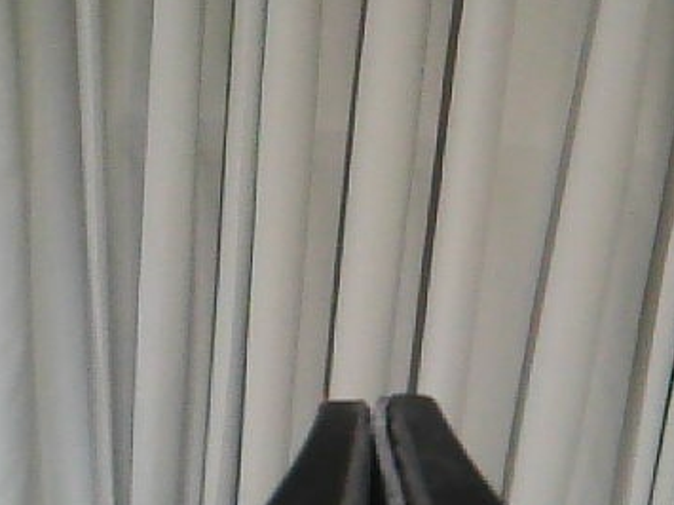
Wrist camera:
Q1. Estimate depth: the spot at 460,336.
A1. 40 inches.

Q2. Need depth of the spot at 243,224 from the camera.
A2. 39 inches.

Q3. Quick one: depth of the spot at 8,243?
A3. 40 inches.

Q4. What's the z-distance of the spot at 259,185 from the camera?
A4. 39 inches.

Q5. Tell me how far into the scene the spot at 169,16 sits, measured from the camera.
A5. 37 inches.

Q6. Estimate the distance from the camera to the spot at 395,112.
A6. 38 inches.

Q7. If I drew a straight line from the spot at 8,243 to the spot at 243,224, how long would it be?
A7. 10 inches.

